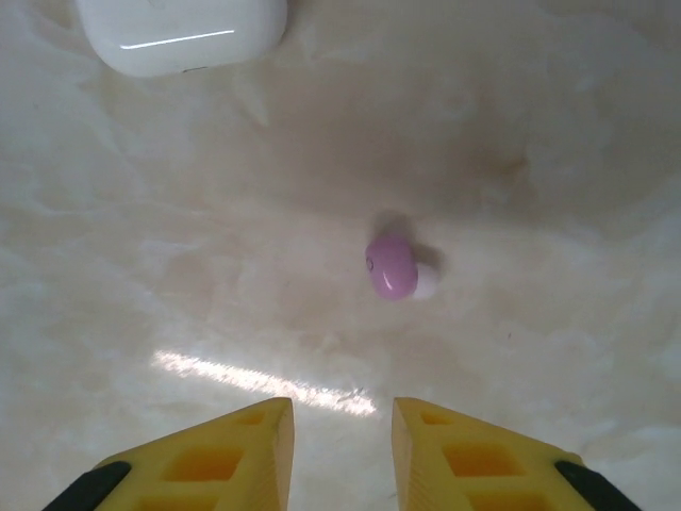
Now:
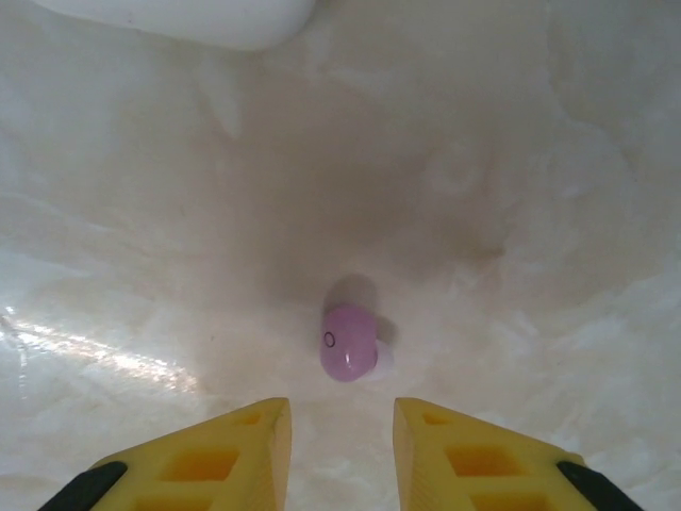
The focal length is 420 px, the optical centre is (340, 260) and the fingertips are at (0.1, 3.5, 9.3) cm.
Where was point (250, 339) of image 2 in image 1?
[315, 279]
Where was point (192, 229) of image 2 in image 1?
[254, 200]
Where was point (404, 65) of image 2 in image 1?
[379, 29]
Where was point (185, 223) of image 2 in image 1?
[249, 196]
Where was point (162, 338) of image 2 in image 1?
[252, 287]
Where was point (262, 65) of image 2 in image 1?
[273, 67]
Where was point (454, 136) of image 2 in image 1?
[441, 70]
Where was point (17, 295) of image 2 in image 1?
[158, 269]
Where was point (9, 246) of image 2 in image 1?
[149, 236]
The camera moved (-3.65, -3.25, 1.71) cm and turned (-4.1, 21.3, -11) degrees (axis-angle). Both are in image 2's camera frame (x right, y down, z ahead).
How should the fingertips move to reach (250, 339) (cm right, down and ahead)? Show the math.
In image 1: (315, 279)
Lens distortion: small
Without the rotation = (315, 279) rotated by (4.1, -21.3, 11) degrees = (147, 227)
Shift in y = 227 - 339 = -112 px
Pixels from centre = 227 - 260 = -33 px
Depth = (focal length · move down - pixels from centre · move ahead) / shift = (420 · (-3.25) - (-33) · 1.71) / (-112) = (-1365 - (-56.43)) / (-112) = -1308.57 / (-112) = 11.7 cm
Right of the camera = (x - centre x) · depth / focal length = (250 - 340) · 11.7 / 420 = -2.5 cm
Down from the camera = (y - centre y) · depth / focal length = (339 - 260) · 11.7 / 420 = 2.2 cm
From the fingertips = (right, down, depth) - fingertips = (-2.5, 2.2, 11.7) - (0.1, 3.5, 9.3) = (-2.6, -1.3, 2.4) cm
If I closed now, would that point be between the fingertips? no
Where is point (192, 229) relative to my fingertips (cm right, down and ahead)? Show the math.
In image 1: (254, 200)
Lens distortion: small
Without the rotation = (254, 200) rotated by (4.1, -21.3, 11) degrees = (87, 122)
Shift in y = 122 - 229 = -107 px
Pixels from centre = 122 - 260 = -138 px
Depth = (focal length · move down - pixels from centre · move ahead) / shift = (420 · (-3.25) - (-138) · 1.71) / (-107) = (-1365 - (-235.98)) / (-107) = -1129.02 / (-107) = 10.6 cm
Right of the camera = (x - centre x) · depth / focal length = (192 - 340) · 10.6 / 420 = -3.7 cm
Down from the camera = (y - centre y) · depth / focal length = (229 - 260) · 10.6 / 420 = -0.8 cm
From the fingertips = (right, down, depth) - fingertips = (-3.7, -0.8, 10.6) - (0.1, 3.5, 9.3) = (-3.8, -4.3, 1.3) cm
If I closed now, would that point be between the fingertips? no
